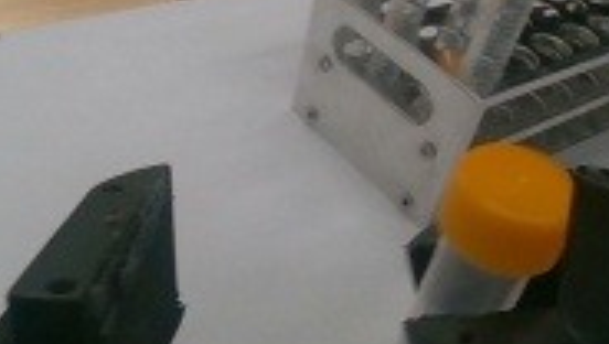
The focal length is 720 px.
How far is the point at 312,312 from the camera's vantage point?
0.277 m

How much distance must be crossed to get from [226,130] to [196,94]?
33mm

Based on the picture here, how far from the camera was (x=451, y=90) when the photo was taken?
28.9 cm

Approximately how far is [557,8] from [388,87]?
0.097 m

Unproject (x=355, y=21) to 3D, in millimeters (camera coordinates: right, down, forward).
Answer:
(23, -66, 322)

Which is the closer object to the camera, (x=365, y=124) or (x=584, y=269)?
(x=584, y=269)

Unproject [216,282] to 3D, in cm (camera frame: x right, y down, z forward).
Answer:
(-3.4, 4.4, 28.0)

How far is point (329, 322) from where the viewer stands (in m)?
0.274

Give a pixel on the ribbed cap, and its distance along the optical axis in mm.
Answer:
[504, 210], 111 mm

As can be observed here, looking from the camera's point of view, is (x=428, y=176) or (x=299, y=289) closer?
(x=299, y=289)

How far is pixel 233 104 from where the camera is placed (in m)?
0.371

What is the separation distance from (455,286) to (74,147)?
0.239 metres

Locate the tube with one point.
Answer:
(474, 276)

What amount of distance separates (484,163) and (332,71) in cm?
22.9

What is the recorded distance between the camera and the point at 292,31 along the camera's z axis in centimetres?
43.8

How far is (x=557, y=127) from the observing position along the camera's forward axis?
0.352m

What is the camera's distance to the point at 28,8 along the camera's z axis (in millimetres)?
443

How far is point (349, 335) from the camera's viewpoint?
0.271 meters

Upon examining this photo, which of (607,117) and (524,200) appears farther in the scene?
(607,117)
